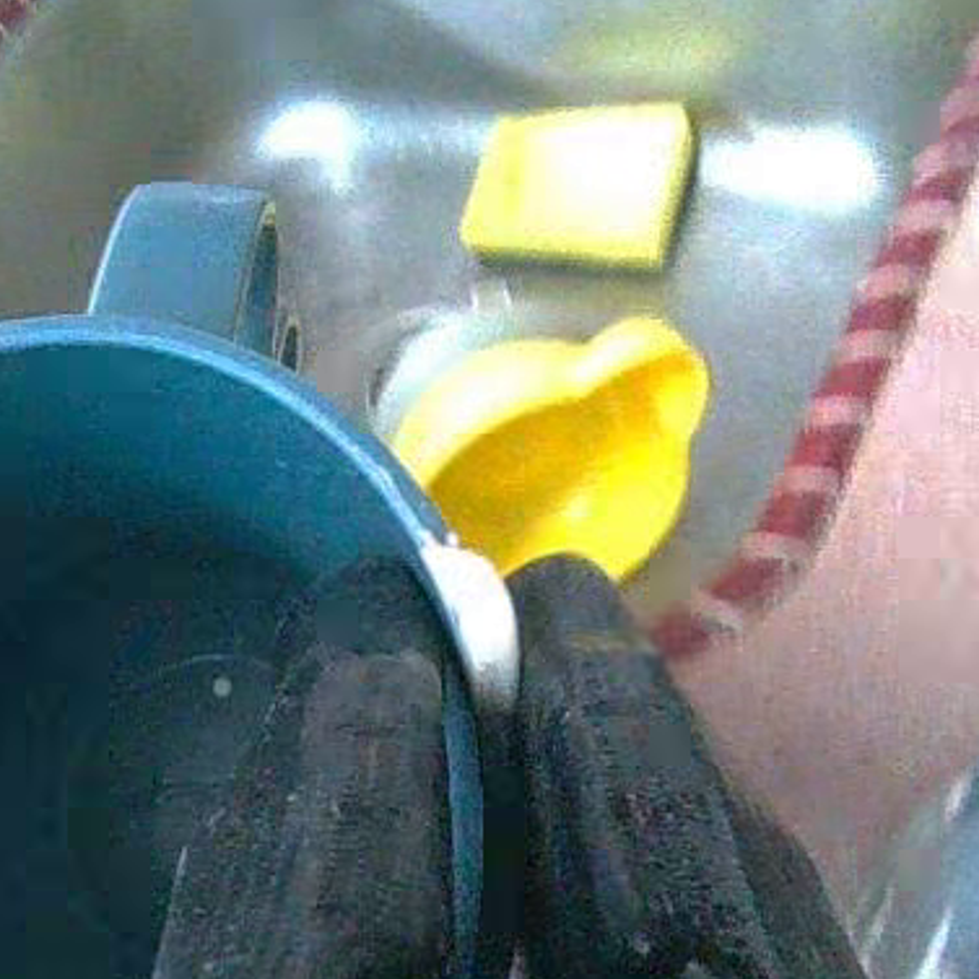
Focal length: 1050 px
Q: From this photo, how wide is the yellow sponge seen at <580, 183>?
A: 96 mm.
